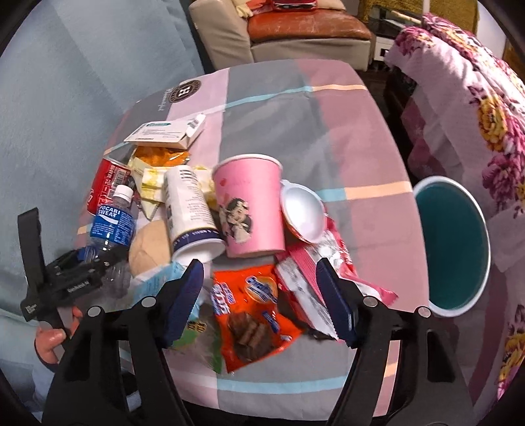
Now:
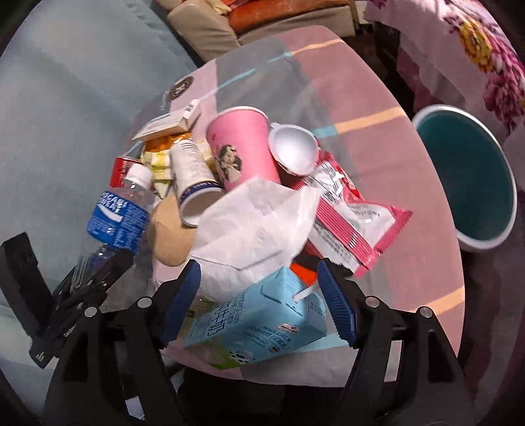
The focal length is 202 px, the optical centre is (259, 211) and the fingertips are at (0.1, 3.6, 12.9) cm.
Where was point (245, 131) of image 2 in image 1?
[258, 185]
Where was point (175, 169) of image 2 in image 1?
[171, 200]
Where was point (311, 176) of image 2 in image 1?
[316, 248]
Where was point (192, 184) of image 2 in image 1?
[190, 230]
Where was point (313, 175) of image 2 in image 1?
[317, 248]
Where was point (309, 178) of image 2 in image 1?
[313, 249]
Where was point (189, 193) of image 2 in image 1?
[187, 239]
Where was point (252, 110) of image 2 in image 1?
[268, 160]
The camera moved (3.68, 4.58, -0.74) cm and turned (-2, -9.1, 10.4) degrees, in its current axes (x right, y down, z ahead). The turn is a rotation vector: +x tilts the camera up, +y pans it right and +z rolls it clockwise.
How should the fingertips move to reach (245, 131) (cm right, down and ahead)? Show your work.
Same point in image 1: (258, 185)
Lens distortion: too large to triangulate
Depth ≈ 17.9 cm
Right of the camera ≈ -1.3 cm
Down from the camera ≈ -7.5 cm
Offset = (right, down, depth) - fingertips = (-1.3, -7.5, 17.9) - (0.1, 3.6, 12.9) = (-1.4, -11.1, 5.0) cm
Between the fingers? no
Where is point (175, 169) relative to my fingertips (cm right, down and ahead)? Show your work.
Same point in image 1: (171, 200)
Lens distortion: too large to triangulate
Depth ≈ 21.9 cm
Right of the camera ≈ -9.9 cm
Down from the camera ≈ -5.0 cm
Offset = (right, down, depth) - fingertips = (-9.9, -5.0, 21.9) - (0.1, 3.6, 12.9) = (-10.0, -8.6, 9.0) cm
Between the fingers? no
